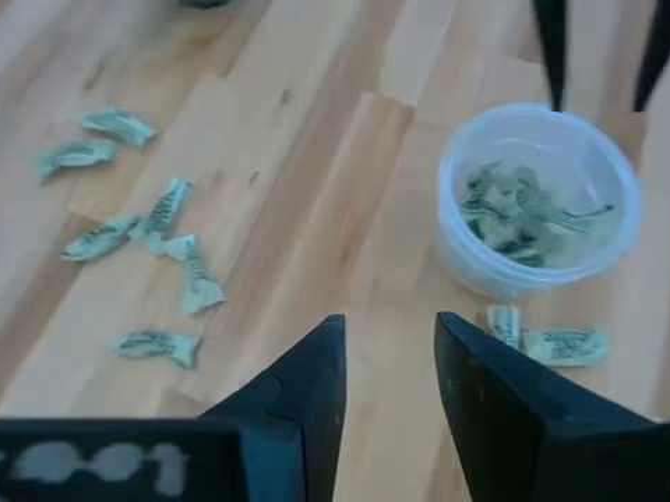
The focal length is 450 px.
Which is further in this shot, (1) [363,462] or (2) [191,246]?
(2) [191,246]

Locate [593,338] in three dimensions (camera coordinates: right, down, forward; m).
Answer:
(0.168, 0.057, 0.285)

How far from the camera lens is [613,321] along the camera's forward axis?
294 millimetres

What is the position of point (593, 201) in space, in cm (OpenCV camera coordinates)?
(15.0, -2.9, 25.5)

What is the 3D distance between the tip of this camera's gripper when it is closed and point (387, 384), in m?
0.186

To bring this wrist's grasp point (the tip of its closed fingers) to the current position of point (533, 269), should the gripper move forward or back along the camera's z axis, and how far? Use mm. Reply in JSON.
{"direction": "forward", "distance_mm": 106}

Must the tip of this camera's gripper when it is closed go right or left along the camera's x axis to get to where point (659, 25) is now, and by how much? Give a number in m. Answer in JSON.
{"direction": "right", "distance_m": 0.106}

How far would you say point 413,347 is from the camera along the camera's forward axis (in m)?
0.291

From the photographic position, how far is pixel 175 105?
365 mm

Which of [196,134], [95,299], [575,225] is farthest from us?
[196,134]

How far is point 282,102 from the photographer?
36.4 centimetres

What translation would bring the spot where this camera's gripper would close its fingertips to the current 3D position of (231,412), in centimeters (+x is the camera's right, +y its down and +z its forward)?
(-2.9, 0.2, -4.7)

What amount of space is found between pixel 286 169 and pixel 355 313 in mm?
121

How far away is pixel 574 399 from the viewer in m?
0.063

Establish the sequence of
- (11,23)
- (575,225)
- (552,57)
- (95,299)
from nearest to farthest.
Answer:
(552,57) < (575,225) < (95,299) < (11,23)

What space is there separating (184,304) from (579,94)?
1.139 feet

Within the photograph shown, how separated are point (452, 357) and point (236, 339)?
0.743 ft

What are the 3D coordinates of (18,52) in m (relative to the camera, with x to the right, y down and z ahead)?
(-0.265, -0.167, 0.389)

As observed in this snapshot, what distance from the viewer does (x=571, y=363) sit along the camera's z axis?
10.99 inches

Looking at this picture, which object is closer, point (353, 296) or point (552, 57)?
point (552, 57)

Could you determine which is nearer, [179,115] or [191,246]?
[191,246]

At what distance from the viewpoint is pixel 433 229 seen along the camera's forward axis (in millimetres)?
321

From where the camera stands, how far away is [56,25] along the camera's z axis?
399 millimetres

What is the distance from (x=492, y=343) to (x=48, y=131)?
38.8cm

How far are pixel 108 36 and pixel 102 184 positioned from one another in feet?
0.481

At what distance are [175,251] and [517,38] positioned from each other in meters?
0.334

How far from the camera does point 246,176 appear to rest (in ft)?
1.115
